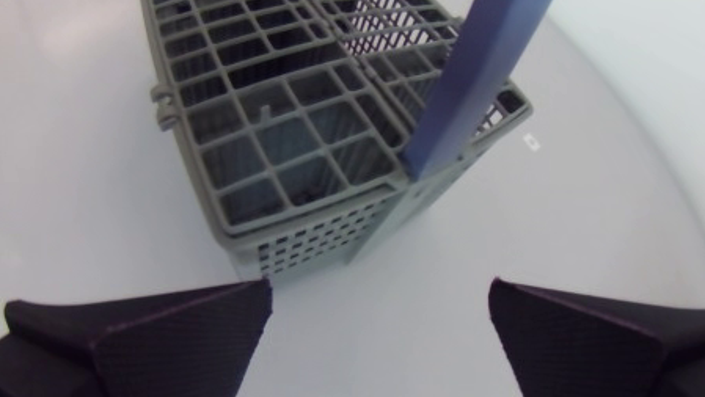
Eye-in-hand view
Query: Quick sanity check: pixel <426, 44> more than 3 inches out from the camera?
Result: Yep
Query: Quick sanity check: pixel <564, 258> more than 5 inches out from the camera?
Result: Yep
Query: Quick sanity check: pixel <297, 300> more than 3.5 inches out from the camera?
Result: Yep
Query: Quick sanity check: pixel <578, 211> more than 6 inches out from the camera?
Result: Yep
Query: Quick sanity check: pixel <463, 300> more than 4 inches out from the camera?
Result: Yep
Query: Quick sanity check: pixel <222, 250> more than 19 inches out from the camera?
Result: Nope
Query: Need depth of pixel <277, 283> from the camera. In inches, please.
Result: 8.2 inches
